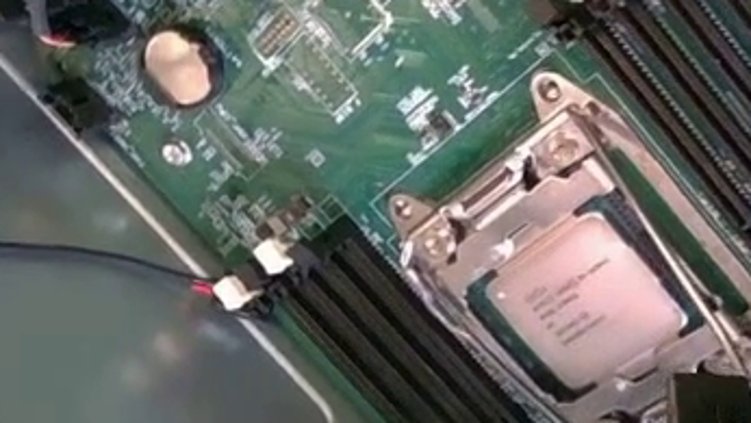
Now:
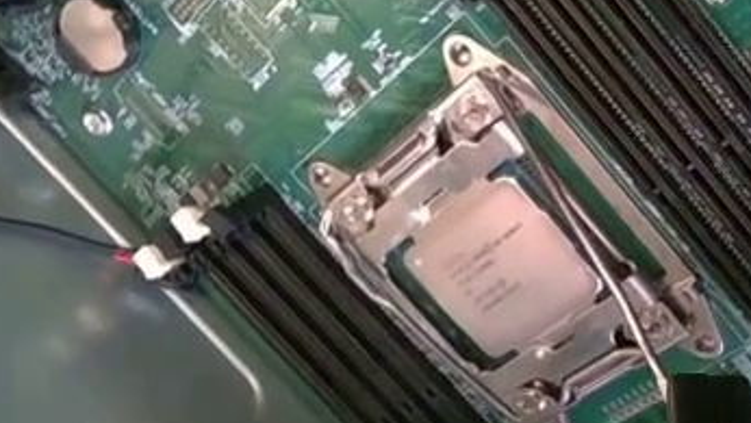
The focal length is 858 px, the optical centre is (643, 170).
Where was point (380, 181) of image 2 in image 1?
[464, 214]
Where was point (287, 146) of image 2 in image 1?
[367, 179]
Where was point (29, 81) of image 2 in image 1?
[109, 112]
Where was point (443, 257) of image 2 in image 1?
[526, 290]
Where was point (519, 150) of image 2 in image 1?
[608, 186]
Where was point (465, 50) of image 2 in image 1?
[553, 87]
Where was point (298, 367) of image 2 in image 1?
[371, 396]
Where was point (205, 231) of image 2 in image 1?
[288, 262]
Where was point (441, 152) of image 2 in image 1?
[528, 187]
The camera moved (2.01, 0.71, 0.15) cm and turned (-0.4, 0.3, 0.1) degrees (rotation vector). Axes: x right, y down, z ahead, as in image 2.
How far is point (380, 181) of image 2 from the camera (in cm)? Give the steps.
In image 1: (464, 214)
Lens distortion: small
Corrected for the turn = (464, 214) rotated by (0.4, -0.3, -0.1) degrees = (459, 208)
Shift in x = 459 - 380 = 79 px
Pixels from centre = 459 - 643 = -184 px
Depth = (focal length * move right - pixels from centre * move ahead) / shift = (858 * 2.01 - (-184) * 0.15) / 79 = (1724.58 - (-27.6)) / 79 = 1752.18 / 79 = 22.2 cm
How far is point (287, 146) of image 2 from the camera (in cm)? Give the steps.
In image 1: (367, 179)
Lens distortion: small
Corrected for the turn = (367, 179) rotated by (0.4, -0.3, -0.1) degrees = (362, 174)
Shift in x = 362 - 287 = 75 px
Pixels from centre = 362 - 643 = -281 px
Depth = (focal length * move right - pixels from centre * move ahead) / shift = (858 * 2.01 - (-281) * 0.15) / 75 = (1724.58 - (-42.15)) / 75 = 1766.73 / 75 = 23.6 cm
